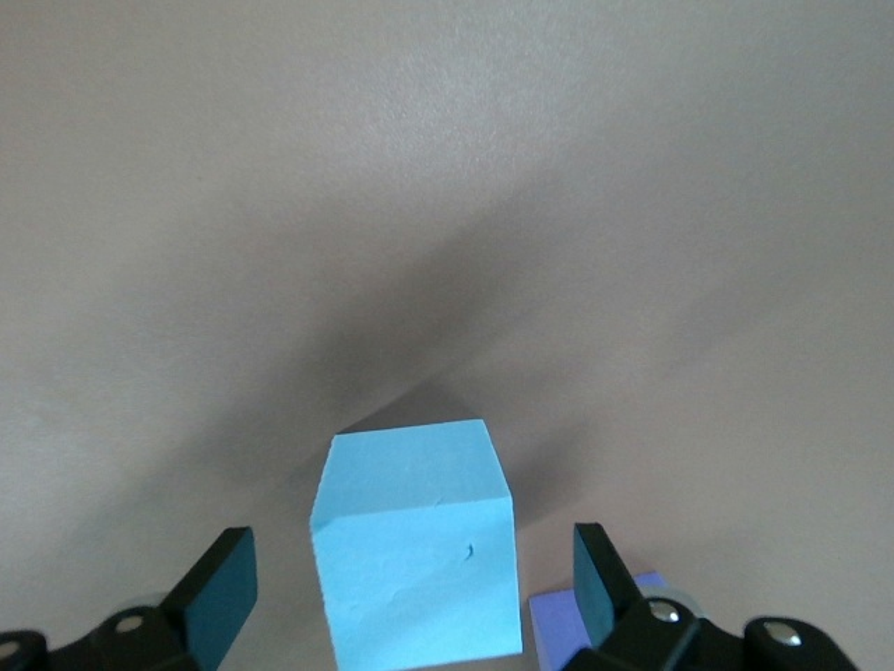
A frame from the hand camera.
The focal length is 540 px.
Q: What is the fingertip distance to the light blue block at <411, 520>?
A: 1.2 centimeters
